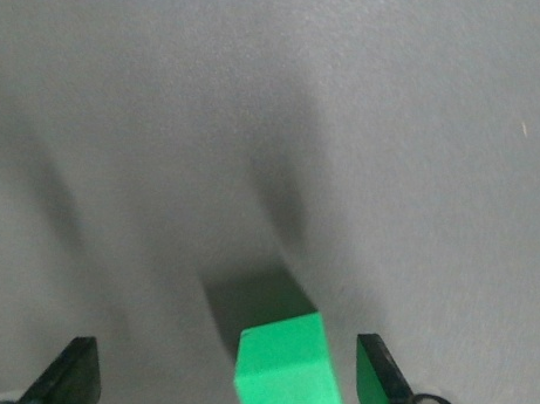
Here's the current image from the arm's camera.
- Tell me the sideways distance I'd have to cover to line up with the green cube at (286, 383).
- Right 0.8 inches.
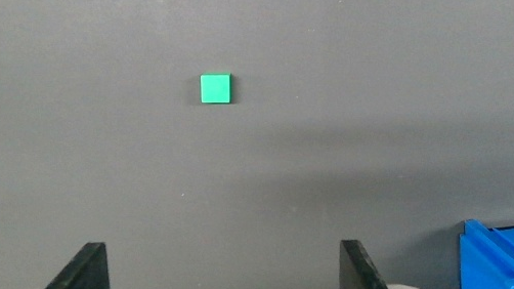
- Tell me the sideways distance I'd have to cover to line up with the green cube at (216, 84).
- Left 1.3 inches.
